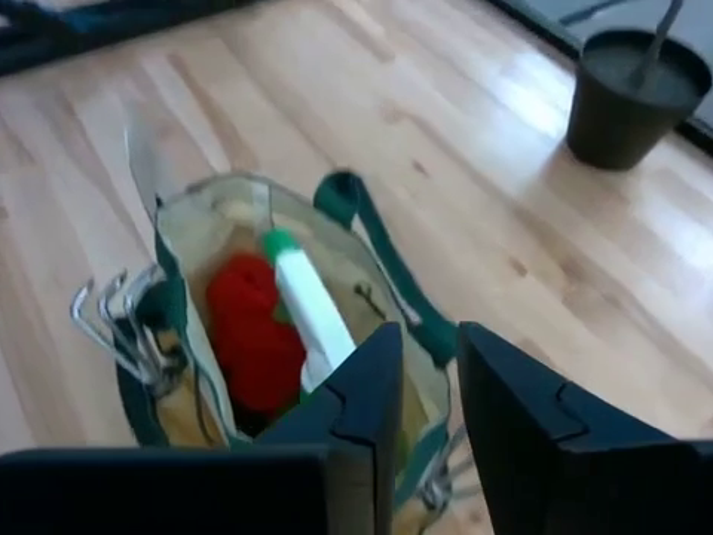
> Give the depth of the spot at pixel (392, 271) relative to the camera. Use m.
0.257 meters
> Depth reading at the spot at pixel (115, 217) (m)?
0.455 meters
> Which object has the greater depth, the spot at pixel (689, 174) or the spot at pixel (588, 300)?
the spot at pixel (689, 174)
> distance from camera to the spot at pixel (571, 83) (m)?
0.560 meters
> is the spot at pixel (60, 342) behind the spot at pixel (398, 72) depth-wise
Write 1 for yes and 0 for no.
0
> Quick check: how far is the spot at pixel (115, 217) from the spot at pixel (392, 271) (m)?
0.313 meters
